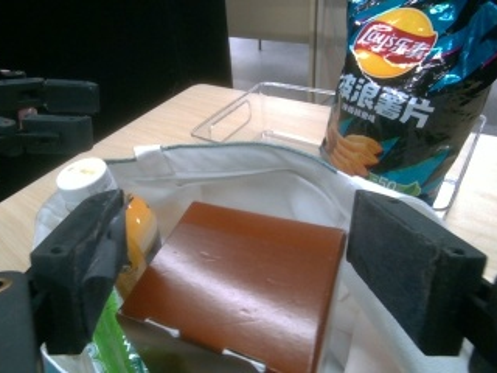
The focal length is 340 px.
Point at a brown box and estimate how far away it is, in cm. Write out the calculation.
Position in the image: (235, 286)
Endpoints: (139, 280), (327, 316)
Size in the image = √((327 − 139)² + (316 − 280)²) = 191 px
Physical size ≈ 4.8 cm
Depth = focal length × physical size ÷ size in the image = 340 × 4.8 ÷ 191 = 8.5 cm
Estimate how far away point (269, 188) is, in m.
0.260
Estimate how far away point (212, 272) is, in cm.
9.6
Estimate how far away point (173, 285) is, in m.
0.095
